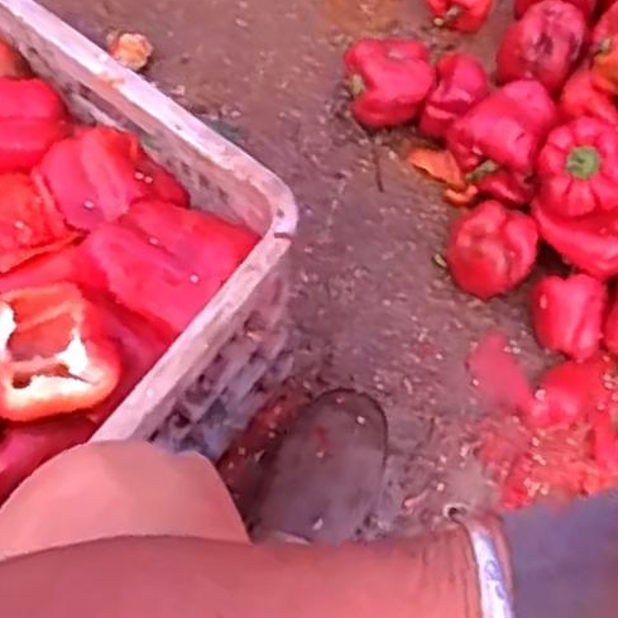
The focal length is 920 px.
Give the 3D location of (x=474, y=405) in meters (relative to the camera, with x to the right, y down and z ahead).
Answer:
(0.149, 0.086, 0.825)

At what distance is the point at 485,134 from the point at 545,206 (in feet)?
0.280

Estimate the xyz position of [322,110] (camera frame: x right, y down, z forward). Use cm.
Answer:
(1.4, -20.4, 93.3)

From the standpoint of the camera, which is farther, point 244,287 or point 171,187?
point 171,187

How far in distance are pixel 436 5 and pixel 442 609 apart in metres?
0.790

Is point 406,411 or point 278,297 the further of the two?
point 406,411

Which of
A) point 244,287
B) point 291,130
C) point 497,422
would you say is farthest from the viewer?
point 291,130

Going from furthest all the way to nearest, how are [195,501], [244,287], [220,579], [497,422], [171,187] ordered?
[497,422] > [171,187] > [244,287] > [195,501] > [220,579]

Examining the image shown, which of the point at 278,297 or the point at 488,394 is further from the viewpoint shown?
the point at 488,394

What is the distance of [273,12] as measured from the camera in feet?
3.213

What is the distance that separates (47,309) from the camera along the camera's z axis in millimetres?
570

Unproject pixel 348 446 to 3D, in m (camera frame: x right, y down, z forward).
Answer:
(0.030, 0.106, 0.713)

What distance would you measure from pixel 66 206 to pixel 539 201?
0.440 m

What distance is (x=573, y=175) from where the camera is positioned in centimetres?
78.8

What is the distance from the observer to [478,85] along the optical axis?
2.811 feet

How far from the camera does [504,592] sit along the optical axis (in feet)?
0.878

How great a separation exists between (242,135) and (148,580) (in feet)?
2.321

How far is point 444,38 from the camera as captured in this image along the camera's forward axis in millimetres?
973

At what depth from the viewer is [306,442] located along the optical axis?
2.402ft

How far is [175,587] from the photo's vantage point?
26.4 centimetres

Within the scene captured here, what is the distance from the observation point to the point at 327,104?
936mm

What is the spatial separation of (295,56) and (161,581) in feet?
2.538

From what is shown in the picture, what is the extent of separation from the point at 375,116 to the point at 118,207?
35.4cm
